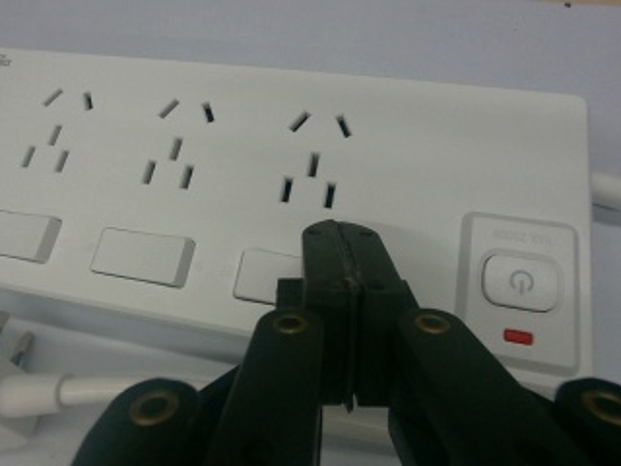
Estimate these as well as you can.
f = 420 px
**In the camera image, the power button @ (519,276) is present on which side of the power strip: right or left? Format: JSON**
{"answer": "right"}

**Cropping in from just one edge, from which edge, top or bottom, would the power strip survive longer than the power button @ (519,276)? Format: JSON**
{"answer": "bottom"}

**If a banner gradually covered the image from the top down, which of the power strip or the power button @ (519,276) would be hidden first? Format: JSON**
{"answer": "the power strip"}

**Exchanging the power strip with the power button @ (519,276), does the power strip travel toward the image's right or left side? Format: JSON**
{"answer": "right"}

